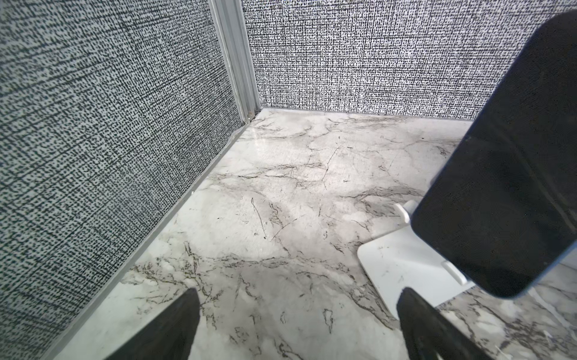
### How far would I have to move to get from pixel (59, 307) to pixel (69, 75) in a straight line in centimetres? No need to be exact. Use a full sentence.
Measured point to point, pixel (59, 307) and pixel (69, 75) are 22 centimetres apart.

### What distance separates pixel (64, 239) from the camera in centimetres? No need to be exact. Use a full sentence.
Pixel (64, 239) is at a depth of 21 centimetres.

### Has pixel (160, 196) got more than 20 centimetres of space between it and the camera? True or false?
true

